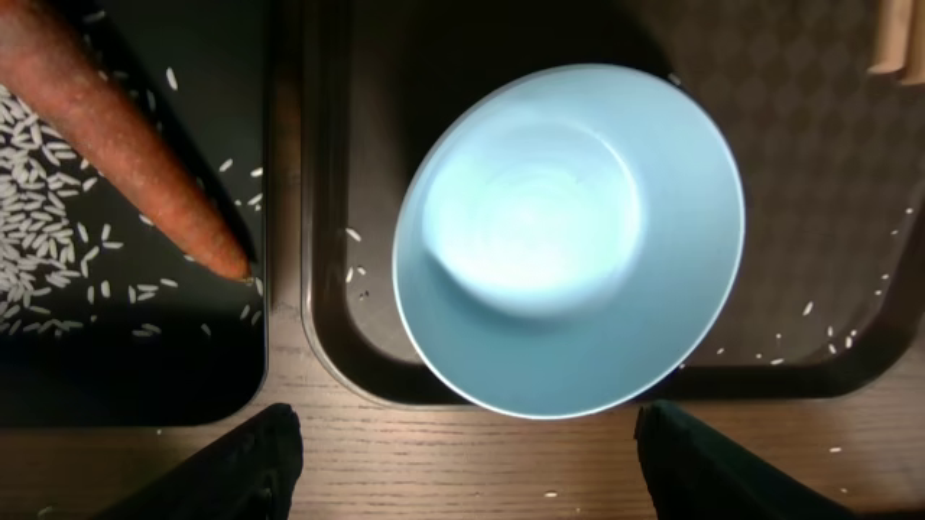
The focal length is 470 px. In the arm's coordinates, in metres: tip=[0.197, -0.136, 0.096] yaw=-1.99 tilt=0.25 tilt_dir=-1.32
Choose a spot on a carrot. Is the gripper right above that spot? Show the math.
Carrot: pixel (49, 74)
Spot straight below the gripper: (422, 298)
Offset right in the picture ~ -0.104 m
Offset up in the picture ~ 0.071 m
Picture right, in the arm's axes = (cos(yaw), sin(yaw)) = (cos(-1.99), sin(-1.99)) = (-0.407, -0.913)
Picture up, in the arm's axes = (-sin(yaw), cos(yaw)) = (0.913, -0.407)
Move = offset right * picture right + offset up * picture up = -0.104 * (-0.407, -0.913) + 0.071 * (0.913, -0.407) = (0.107, 0.066) m
New position = tip + move = (0.197, -0.136) + (0.107, 0.066) = (0.304, -0.070) m
Length of the move = sqrt(0.107**2 + 0.066**2) = 0.126 m
Lined up (within 0.02 m)? 0.126 >= 0.02, so no
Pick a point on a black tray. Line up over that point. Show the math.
Black tray: pixel (406, 57)
Spot straight below the gripper: (422, 298)
Offset right in the picture ~ -0.002 m
Offset up in the picture ~ 0.080 m
Picture right, in the arm's axes = (cos(yaw), sin(yaw)) = (cos(-1.99), sin(-1.99)) = (-0.407, -0.913)
Picture up, in the arm's axes = (-sin(yaw), cos(yaw)) = (0.913, -0.407)
Move = offset right * picture right + offset up * picture up = -0.002 * (-0.407, -0.913) + 0.080 * (0.913, -0.407) = (0.074, -0.031) m
New position = tip + move = (0.197, -0.136) + (0.074, -0.031) = (0.271, -0.167) m
Length of the move = sqrt(0.074**2 + (-0.031)**2) = 0.080 m
Lined up already (within 0.02 m)? 0.080 >= 0.02, so no
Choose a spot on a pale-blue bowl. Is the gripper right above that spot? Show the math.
Pale-blue bowl: pixel (570, 233)
Spot straight below the gripper: (422, 298)
Offset right in the picture ~ 0.065 m
Offset up in the picture ~ 0.014 m
Picture right, in the arm's axes = (cos(yaw), sin(yaw)) = (cos(-1.99), sin(-1.99)) = (-0.407, -0.913)
Picture up, in the arm's axes = (-sin(yaw), cos(yaw)) = (0.913, -0.407)
Move = offset right * picture right + offset up * picture up = 0.065 * (-0.407, -0.913) + 0.014 * (0.913, -0.407) = (-0.014, -0.065) m
New position = tip + move = (0.197, -0.136) + (-0.014, -0.065) = (0.183, -0.201) m
Length of the move = sqrt((-0.014)**2 + (-0.065)**2) = 0.066 m
Lined up (within 0.02 m)? 0.066 >= 0.02, so no
